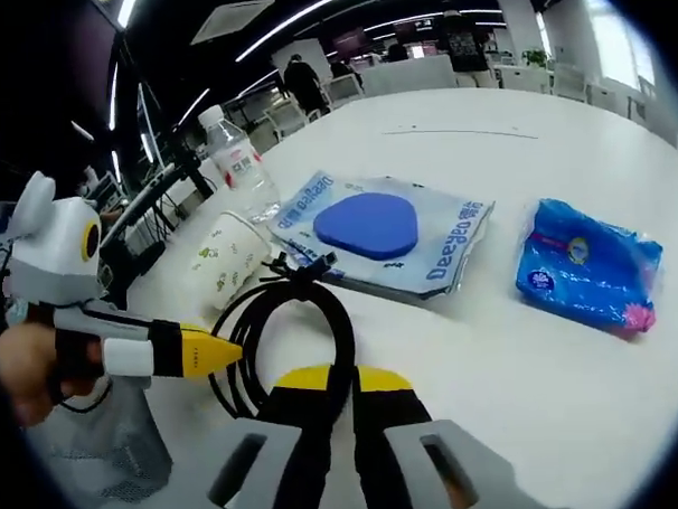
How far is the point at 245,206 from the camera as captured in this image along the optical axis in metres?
0.305

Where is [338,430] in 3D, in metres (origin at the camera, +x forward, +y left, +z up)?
(0.105, 0.001, -0.098)

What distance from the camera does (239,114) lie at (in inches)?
169.43

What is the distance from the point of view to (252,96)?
4.205m

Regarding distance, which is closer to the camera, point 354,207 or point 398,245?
point 398,245

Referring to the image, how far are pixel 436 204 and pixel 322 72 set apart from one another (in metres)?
5.354

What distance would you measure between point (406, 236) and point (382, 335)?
80mm

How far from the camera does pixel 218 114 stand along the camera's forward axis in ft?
0.767

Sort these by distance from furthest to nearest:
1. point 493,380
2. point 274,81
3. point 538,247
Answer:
point 274,81
point 538,247
point 493,380

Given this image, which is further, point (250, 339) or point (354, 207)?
point (354, 207)

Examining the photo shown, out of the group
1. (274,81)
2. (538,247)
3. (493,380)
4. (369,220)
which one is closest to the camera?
(493,380)

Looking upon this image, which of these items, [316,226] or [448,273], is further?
[316,226]

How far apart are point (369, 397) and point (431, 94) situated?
89.0 cm

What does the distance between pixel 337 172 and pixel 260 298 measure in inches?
9.71

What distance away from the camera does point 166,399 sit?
6.01 inches

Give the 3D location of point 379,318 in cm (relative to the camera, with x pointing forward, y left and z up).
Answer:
(15.0, -2.7, -4.2)

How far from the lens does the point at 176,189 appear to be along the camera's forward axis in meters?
1.500

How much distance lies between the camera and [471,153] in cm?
26.1

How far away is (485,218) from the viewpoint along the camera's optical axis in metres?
0.151

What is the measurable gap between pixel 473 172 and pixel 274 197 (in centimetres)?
26.3

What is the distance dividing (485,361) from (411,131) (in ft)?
1.349

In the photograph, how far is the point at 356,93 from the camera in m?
2.319

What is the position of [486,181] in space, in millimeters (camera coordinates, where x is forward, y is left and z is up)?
(210, -158, 80)
